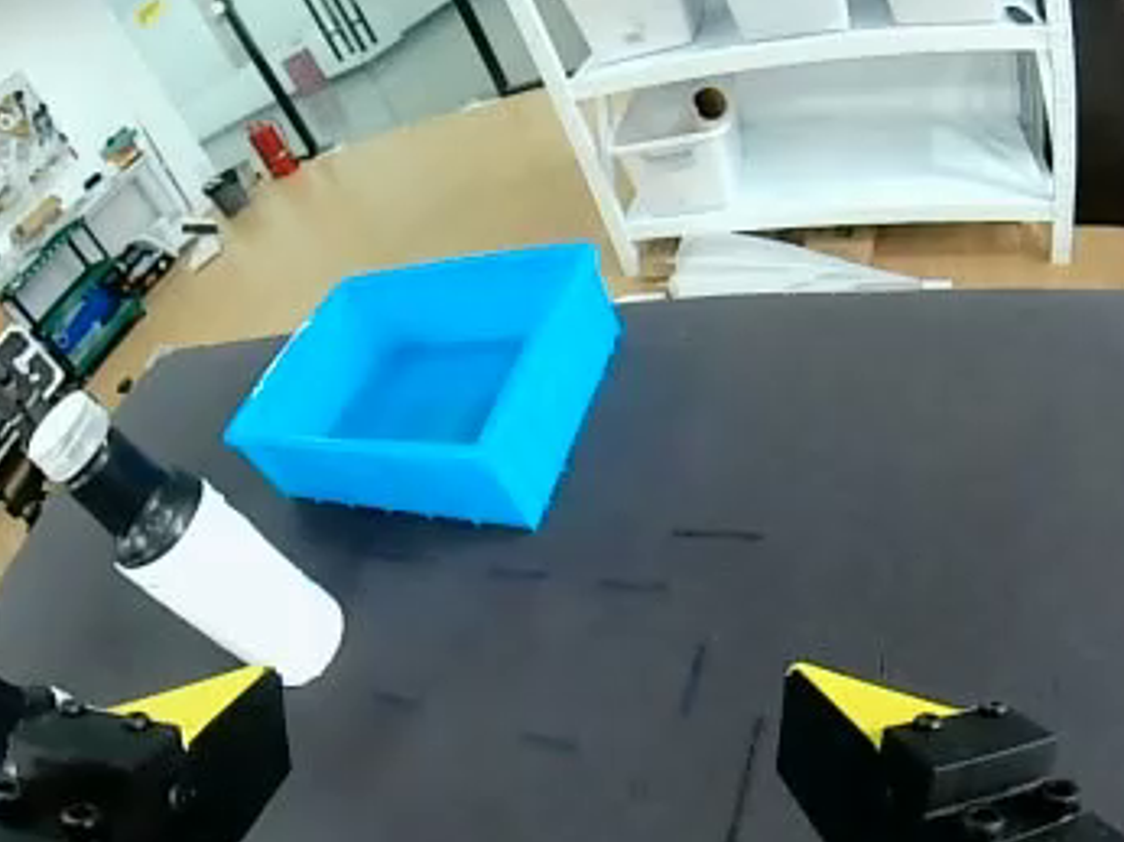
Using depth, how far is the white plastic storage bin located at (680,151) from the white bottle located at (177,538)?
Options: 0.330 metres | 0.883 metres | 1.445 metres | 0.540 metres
1.445 metres
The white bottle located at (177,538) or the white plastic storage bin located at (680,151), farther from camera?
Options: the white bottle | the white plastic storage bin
the white plastic storage bin
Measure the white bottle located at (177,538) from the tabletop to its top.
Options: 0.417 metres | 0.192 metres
0.192 metres
